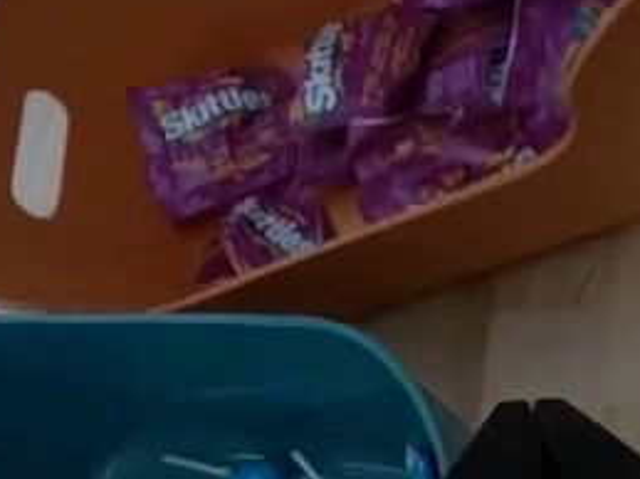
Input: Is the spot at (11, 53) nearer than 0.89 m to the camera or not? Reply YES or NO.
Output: YES.
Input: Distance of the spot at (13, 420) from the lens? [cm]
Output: 36.4 cm from the camera.
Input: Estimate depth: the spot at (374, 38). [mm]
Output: Approximately 345 mm.
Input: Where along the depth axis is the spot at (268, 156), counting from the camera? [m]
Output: Somewhere near 0.371 m.
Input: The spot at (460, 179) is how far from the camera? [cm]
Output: About 30.7 cm.
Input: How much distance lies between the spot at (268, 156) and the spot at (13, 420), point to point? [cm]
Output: Best guess: 15.9 cm.
